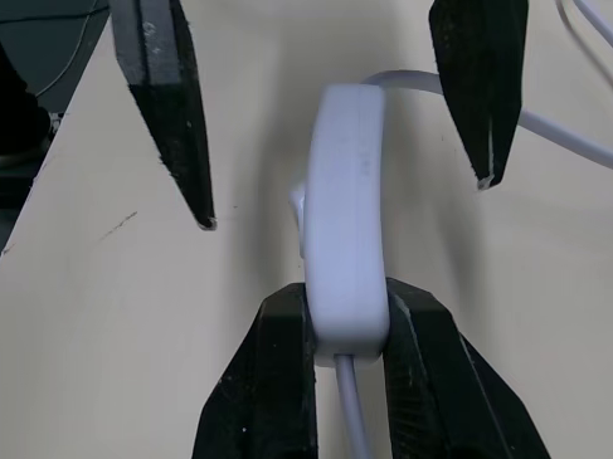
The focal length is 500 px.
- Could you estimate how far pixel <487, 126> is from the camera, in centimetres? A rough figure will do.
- Roughly 11 cm
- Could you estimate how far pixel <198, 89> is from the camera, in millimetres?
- Roughly 112 mm
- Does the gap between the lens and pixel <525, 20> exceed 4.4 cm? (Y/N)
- Y
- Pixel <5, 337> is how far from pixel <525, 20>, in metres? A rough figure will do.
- Roughly 0.18 m
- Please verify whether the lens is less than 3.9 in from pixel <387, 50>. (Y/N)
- N
